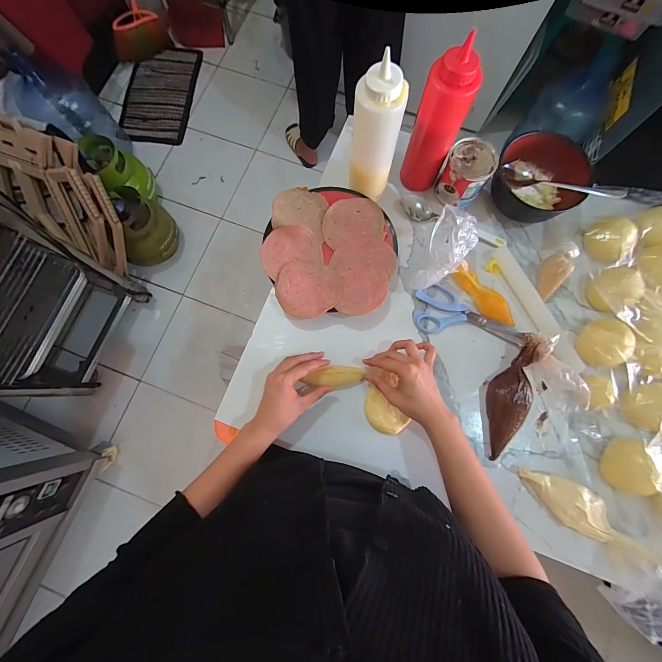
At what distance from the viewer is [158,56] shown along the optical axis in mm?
1682

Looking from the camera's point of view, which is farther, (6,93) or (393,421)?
(6,93)

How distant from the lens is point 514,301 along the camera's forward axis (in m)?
0.511

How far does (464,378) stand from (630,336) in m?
0.237

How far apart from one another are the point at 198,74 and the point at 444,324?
1989mm

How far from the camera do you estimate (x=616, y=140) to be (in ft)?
3.666

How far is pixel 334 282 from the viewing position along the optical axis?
508 millimetres

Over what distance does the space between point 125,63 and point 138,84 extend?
0.455ft

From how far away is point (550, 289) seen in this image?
0.495 m

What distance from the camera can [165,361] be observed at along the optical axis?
4.465ft

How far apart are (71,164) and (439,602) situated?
1.459m

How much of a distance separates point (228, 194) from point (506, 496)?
158.4 cm

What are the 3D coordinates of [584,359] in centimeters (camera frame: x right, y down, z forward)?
(39.3, 4.4, 47.9)

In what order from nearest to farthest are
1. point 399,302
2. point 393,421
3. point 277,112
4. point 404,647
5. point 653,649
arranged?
point 404,647 < point 393,421 < point 399,302 < point 653,649 < point 277,112

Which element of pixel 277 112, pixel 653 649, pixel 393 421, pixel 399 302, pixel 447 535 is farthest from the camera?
pixel 277 112

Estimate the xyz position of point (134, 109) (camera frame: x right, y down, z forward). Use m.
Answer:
(-1.038, -1.168, 1.626)

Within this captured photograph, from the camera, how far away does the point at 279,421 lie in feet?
1.365

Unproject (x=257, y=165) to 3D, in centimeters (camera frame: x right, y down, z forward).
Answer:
(-36.2, -81.6, 152.4)

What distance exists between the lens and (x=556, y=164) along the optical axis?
521 mm

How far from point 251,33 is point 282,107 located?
54.1 centimetres

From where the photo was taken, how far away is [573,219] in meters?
0.527

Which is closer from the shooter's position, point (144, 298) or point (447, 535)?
point (447, 535)

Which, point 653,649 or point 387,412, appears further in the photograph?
point 653,649
